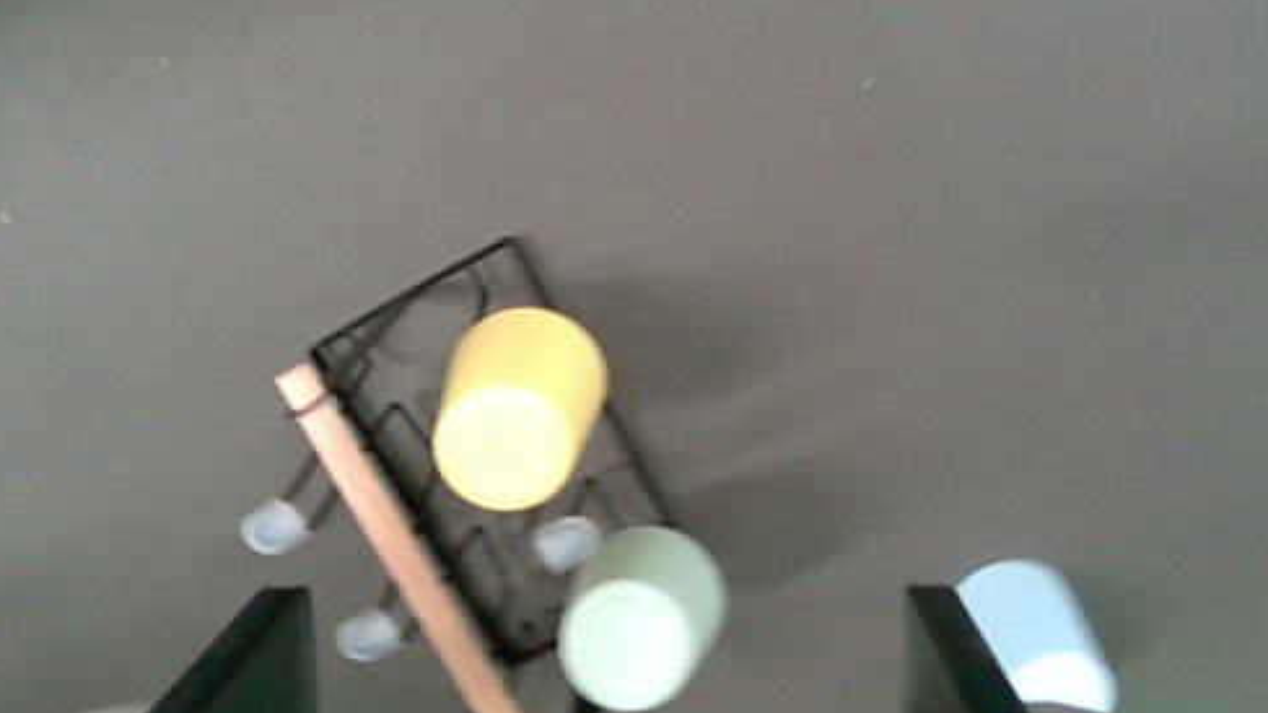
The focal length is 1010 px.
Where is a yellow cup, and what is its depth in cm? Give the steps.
Pixel: (525, 392)
Endpoints: (444, 384), (590, 433)
Span in pixels = √((590 - 444)² + (433 - 384)²) = 154 px
True span ≈ 6.6 cm
Depth = focal length · true span / span in pixels = 1010 · 6.6 / 154 = 43.3 cm
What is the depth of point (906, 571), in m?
0.596
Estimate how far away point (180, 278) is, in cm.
55.2
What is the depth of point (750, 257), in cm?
55.3
